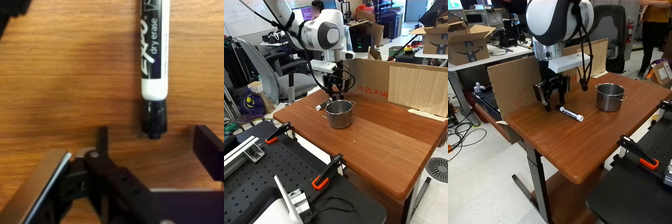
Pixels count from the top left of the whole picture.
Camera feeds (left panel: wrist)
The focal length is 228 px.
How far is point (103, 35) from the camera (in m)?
0.163
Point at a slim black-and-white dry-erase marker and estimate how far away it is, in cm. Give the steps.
Pixel: (155, 66)
Edge pixels: (141, 69), (168, 70)
Apparent size = √((168 − 141)² + (70 − 69)²) = 27 px
Real size ≈ 1.9 cm
Distance = focal length × real size / apparent size = 228 × 1.9 / 27 = 16.0 cm
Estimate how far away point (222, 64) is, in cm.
17.2
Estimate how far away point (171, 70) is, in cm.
17.2
